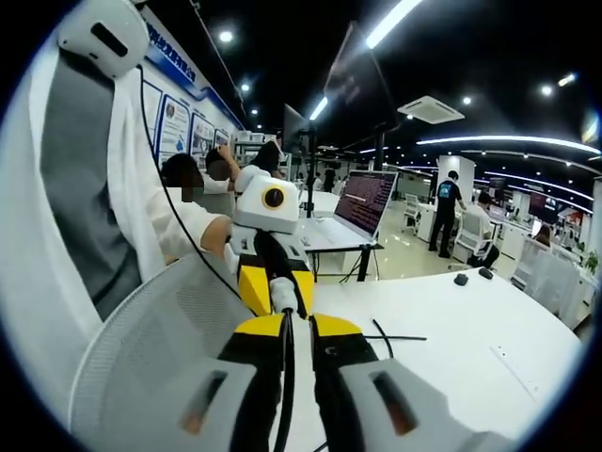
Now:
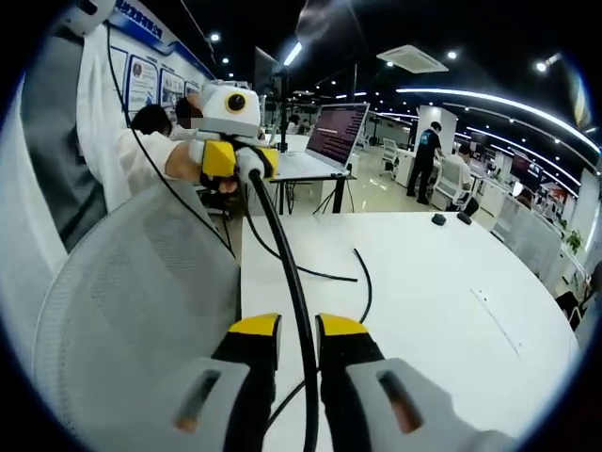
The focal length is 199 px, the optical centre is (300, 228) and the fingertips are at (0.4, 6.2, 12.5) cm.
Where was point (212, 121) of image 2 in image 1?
[249, 216]
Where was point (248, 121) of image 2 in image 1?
[286, 218]
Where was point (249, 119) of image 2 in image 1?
[287, 215]
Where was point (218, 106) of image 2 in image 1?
[256, 201]
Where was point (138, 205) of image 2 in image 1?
[173, 276]
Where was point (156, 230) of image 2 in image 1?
[189, 298]
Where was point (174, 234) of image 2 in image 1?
[206, 302]
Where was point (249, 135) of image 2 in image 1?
[286, 231]
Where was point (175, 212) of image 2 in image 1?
[208, 282]
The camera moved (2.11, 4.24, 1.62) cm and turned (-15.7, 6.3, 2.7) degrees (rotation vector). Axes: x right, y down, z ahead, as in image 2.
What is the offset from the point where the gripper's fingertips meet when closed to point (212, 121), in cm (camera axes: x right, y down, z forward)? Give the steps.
Same point in image 1: (249, 216)
Lens distortion: too large to triangulate
Depth ≈ 18.9 cm
Right of the camera ≈ -10.2 cm
Down from the camera ≈ -12.2 cm
Offset = (right, down, depth) − fingertips = (-10.2, -12.2, 18.9) − (0.4, 6.2, 12.5) = (-10.6, -18.4, 6.4) cm
Would closing now pinch that exact spot? no
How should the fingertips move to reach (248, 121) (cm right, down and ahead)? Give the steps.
Same point in image 1: (286, 218)
Lens distortion: too large to triangulate
Depth ≈ 21.0 cm
Right of the camera ≈ -6.3 cm
Down from the camera ≈ -12.8 cm
Offset = (right, down, depth) − fingertips = (-6.3, -12.8, 21.0) − (0.4, 6.2, 12.5) = (-6.7, -19.0, 8.5) cm
Would closing now pinch that exact spot? no
